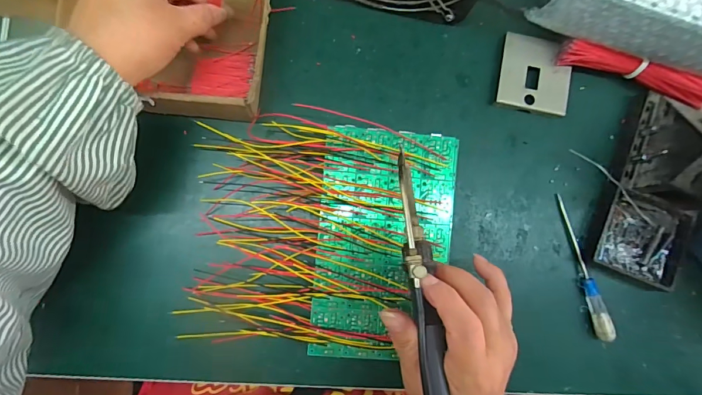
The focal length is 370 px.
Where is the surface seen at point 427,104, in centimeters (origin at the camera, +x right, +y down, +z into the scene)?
(6.8, -8.2, 33.3)

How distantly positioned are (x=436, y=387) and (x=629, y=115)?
30.2 cm

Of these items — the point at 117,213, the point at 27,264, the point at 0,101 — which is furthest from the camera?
the point at 117,213

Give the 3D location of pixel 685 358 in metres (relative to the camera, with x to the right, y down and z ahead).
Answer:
(0.296, 0.142, 0.334)

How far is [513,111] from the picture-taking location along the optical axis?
0.335 metres

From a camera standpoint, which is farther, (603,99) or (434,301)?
(603,99)

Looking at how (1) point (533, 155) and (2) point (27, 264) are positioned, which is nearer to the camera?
(2) point (27, 264)

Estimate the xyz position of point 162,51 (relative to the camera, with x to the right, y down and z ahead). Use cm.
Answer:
(-12.5, -9.7, 24.5)

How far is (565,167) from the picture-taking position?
339 millimetres

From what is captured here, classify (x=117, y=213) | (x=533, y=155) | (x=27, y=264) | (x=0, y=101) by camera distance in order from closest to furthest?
(x=0, y=101) → (x=27, y=264) → (x=117, y=213) → (x=533, y=155)

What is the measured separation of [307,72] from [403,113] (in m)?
0.091

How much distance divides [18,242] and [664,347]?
0.509 meters

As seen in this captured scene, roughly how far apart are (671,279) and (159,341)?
43.6cm

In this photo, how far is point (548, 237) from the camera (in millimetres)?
333

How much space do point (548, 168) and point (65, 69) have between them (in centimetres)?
36.4

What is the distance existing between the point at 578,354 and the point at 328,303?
22.8 cm

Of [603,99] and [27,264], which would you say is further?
[603,99]

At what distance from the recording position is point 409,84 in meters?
0.333

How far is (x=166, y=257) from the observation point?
314mm

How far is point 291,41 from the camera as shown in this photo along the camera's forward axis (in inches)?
12.85

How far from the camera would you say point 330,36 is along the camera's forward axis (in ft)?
1.082

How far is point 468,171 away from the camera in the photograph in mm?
331

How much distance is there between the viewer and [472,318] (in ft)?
0.691
